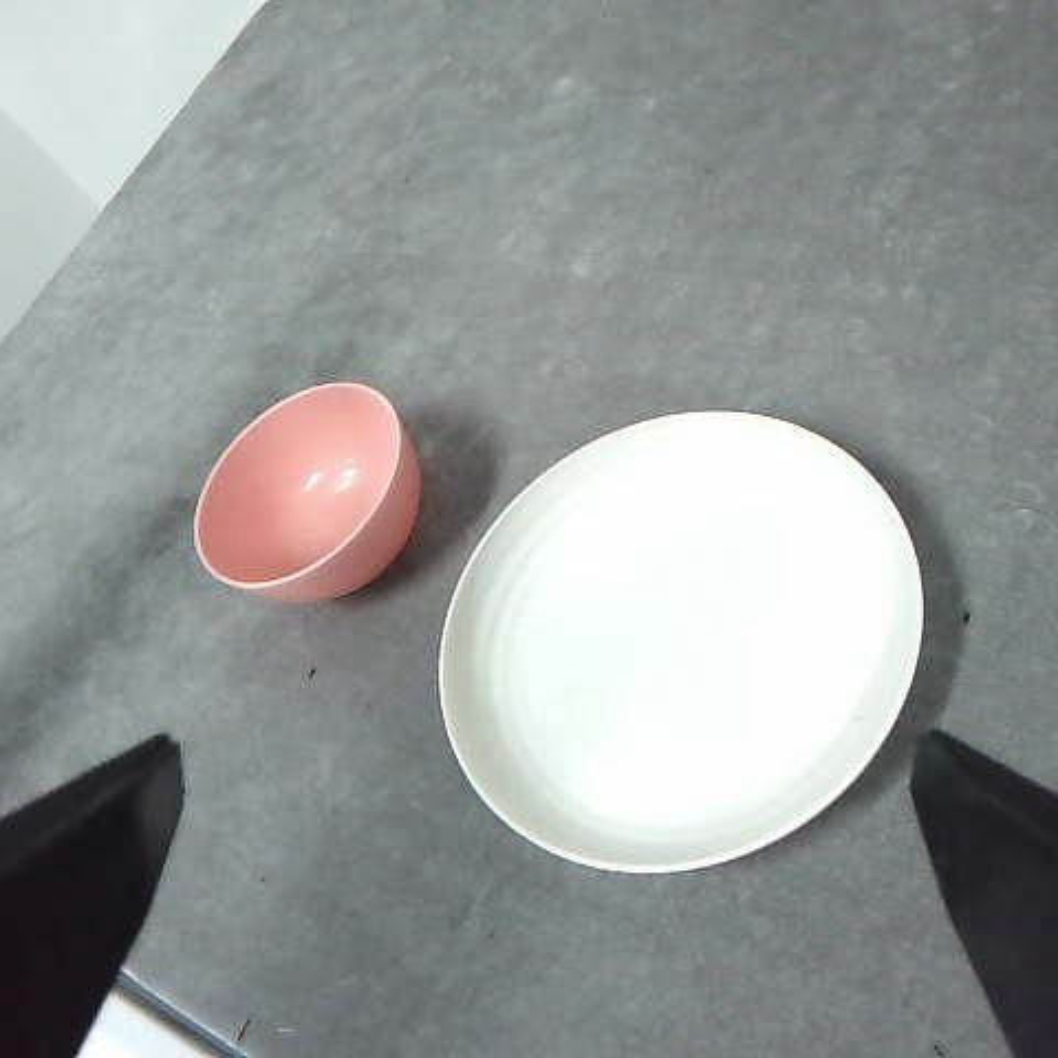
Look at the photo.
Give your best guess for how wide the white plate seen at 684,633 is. 19.7 cm
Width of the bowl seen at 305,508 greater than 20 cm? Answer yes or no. no
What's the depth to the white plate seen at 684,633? 41.5 cm
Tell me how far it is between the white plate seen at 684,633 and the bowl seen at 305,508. 23.7 cm
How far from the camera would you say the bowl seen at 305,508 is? 54.5 cm
